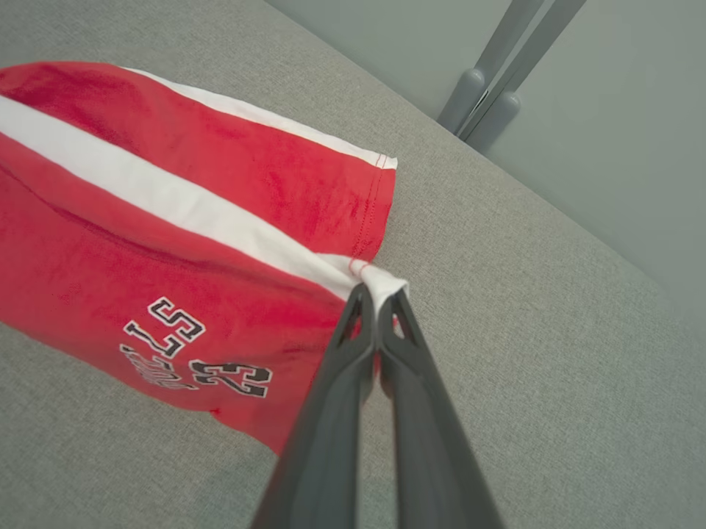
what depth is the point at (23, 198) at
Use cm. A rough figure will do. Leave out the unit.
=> 16
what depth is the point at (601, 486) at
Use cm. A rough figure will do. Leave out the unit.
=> 27
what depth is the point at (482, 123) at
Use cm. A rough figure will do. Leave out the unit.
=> 64
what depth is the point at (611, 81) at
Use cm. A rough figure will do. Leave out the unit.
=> 47
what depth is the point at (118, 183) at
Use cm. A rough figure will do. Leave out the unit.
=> 14
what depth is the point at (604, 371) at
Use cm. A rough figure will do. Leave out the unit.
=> 30
